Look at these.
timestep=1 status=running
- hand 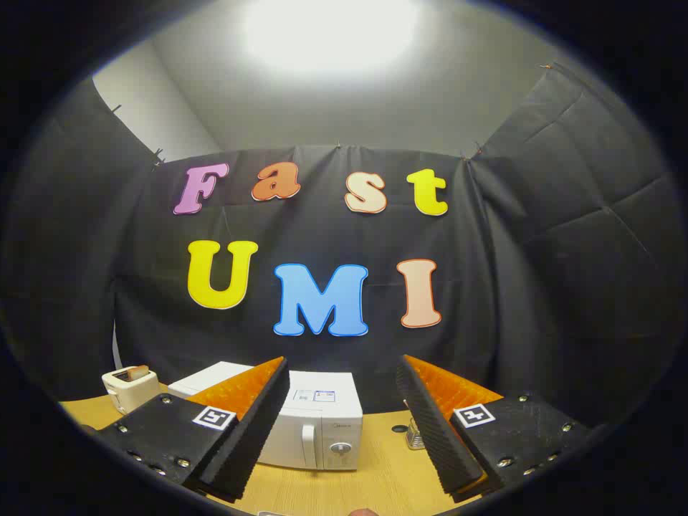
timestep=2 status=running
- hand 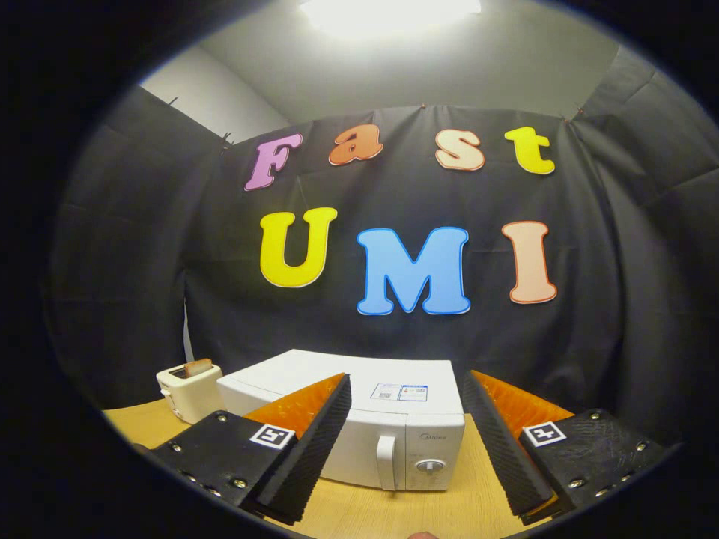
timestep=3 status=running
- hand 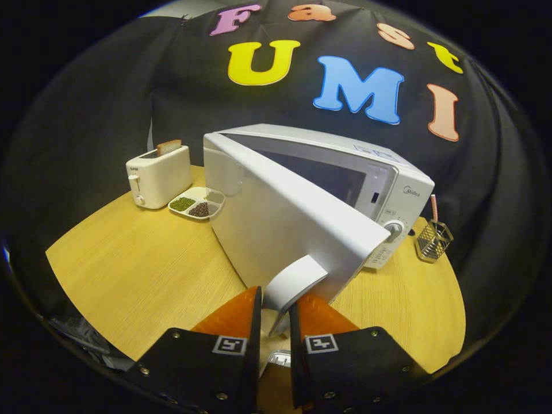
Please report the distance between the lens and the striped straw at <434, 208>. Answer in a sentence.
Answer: The camera is 0.37 meters from the striped straw at <434, 208>.
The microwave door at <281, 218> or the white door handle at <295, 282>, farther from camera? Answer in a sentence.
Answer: I'd go with the microwave door.
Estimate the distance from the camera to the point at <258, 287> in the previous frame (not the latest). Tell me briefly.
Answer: Roughly 0.86 meters.
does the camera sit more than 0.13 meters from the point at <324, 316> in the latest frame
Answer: no
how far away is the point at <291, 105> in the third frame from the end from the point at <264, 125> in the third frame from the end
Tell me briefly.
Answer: Around 0.42 meters.
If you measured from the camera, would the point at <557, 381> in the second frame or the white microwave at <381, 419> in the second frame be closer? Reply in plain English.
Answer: The white microwave at <381, 419> in the second frame, it seems.
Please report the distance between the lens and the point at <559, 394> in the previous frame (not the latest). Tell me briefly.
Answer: Somewhere near 0.46 meters.
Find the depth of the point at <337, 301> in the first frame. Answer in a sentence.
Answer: It's 0.82 meters away.
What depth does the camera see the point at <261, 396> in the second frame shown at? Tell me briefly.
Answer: Maybe 0.29 meters.
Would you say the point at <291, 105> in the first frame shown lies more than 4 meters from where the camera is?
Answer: no
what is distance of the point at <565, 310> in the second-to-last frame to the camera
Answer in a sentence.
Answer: The depth is 0.52 meters.
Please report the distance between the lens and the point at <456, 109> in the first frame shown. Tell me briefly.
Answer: Roughly 1.65 meters.
